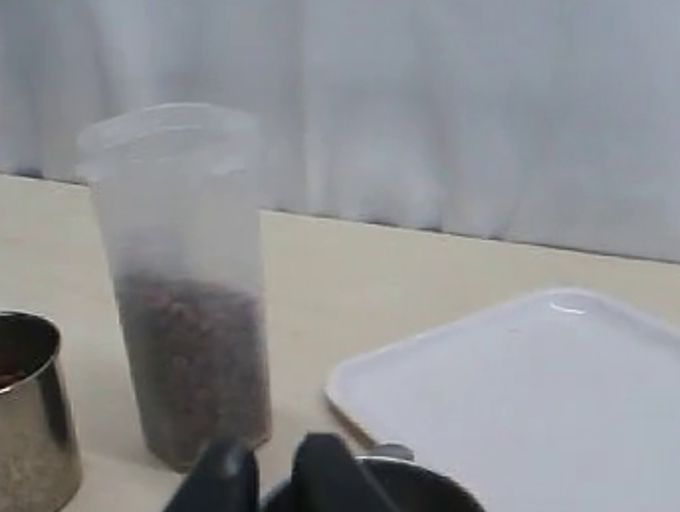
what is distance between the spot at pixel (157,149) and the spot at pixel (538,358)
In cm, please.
26.1
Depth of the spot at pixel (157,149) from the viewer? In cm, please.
44.4
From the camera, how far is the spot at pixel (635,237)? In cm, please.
69.3
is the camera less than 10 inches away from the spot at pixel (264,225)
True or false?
false
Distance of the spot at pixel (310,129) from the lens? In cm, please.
76.7
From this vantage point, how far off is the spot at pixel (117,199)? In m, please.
0.432
